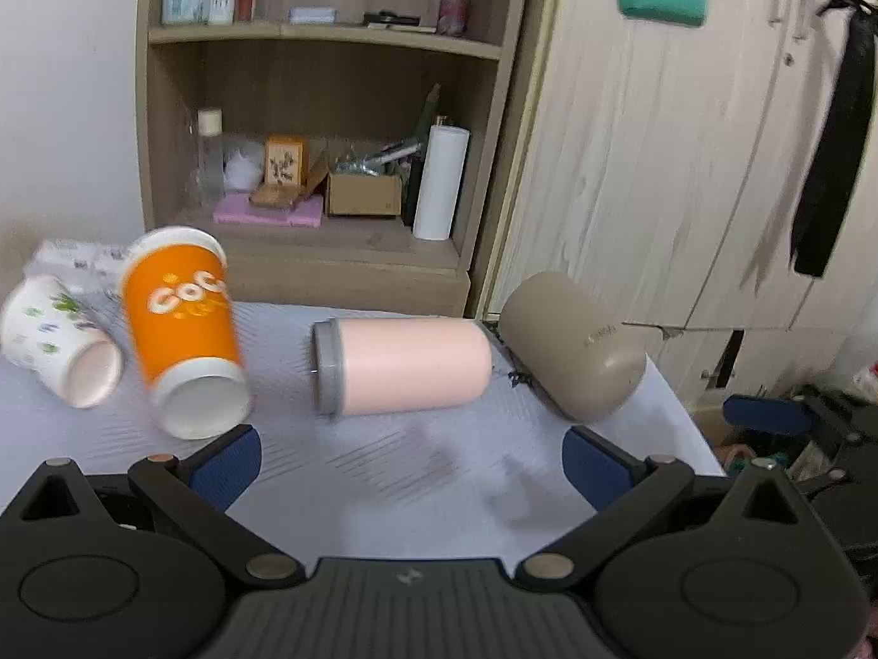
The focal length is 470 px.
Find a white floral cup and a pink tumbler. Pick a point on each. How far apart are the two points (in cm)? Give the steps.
White floral cup: pixel (57, 341), depth ≈ 23.8 cm
Pink tumbler: pixel (408, 366), depth ≈ 28.7 cm
Offset across the image ≈ 22.2 cm
Depth offset = 28.7 − 23.8 = 4.9 cm
Distance = √(offset across the image² + depth offset²) = √(22.2² + 4.9²) = 22.7 cm
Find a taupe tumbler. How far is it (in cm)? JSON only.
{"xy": [575, 344], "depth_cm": 30.7}
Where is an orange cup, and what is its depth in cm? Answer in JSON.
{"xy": [186, 334], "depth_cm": 25.6}
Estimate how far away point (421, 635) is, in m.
0.05
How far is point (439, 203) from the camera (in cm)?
70.5
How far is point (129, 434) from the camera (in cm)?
25.9
